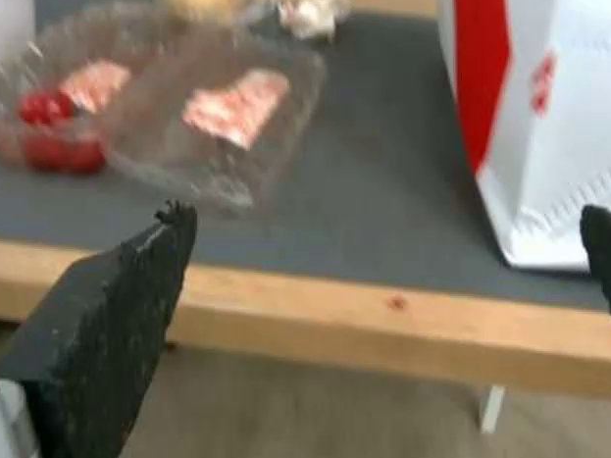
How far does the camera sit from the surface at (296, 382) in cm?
119.9 cm

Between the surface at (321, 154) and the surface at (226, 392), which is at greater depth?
The surface at (226, 392)

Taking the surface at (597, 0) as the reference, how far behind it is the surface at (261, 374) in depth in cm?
101.4 cm

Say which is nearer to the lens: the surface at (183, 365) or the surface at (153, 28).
The surface at (153, 28)

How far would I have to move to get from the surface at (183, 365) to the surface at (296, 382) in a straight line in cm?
29.0 cm

